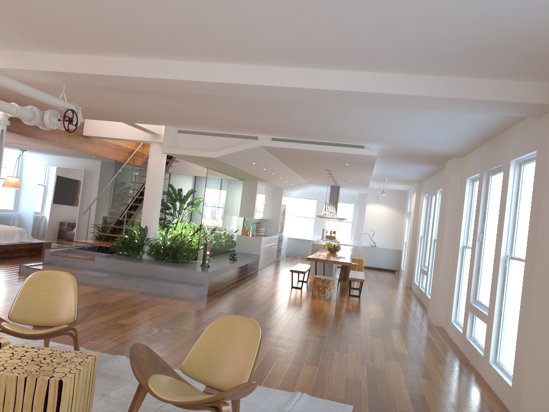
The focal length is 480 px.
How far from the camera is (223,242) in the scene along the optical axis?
37.0 feet

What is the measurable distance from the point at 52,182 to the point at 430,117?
10.8 metres

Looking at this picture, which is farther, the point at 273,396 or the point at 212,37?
the point at 273,396

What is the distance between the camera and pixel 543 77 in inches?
146

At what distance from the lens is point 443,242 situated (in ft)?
25.2

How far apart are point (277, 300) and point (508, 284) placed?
13.7 ft

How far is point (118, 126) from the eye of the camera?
9.09 metres

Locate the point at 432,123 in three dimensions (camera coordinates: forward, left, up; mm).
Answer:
(5354, -1784, 927)

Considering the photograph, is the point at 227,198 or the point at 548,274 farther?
the point at 227,198

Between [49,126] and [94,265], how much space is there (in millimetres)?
3801

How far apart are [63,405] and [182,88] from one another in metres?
3.13

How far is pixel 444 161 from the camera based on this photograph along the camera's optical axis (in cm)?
818

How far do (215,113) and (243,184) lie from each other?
6280mm

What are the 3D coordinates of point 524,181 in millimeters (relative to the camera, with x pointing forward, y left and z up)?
(4852, -2552, 254)

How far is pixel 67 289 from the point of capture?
14.3ft

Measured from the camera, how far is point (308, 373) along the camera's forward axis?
15.1 ft

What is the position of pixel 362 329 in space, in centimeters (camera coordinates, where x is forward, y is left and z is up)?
(678, -125, -175)

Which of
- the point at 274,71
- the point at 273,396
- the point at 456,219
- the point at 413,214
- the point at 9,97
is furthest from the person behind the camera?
the point at 413,214

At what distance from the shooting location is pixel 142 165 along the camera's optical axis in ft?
38.7

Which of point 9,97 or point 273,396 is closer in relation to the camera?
point 273,396

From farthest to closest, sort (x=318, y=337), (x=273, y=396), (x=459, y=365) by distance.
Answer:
(x=318, y=337) > (x=459, y=365) > (x=273, y=396)

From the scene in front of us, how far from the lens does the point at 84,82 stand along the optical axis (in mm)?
4920

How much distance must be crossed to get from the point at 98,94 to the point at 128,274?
139 inches
